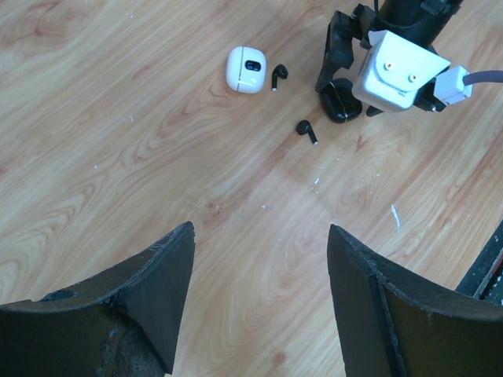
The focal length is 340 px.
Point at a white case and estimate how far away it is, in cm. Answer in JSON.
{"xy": [246, 70], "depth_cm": 38.1}
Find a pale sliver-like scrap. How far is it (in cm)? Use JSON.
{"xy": [395, 216], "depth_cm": 40.8}
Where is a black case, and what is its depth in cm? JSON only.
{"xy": [340, 106], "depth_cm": 39.5}
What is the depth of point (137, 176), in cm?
36.4
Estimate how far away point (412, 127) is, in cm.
43.3
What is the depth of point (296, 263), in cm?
37.8
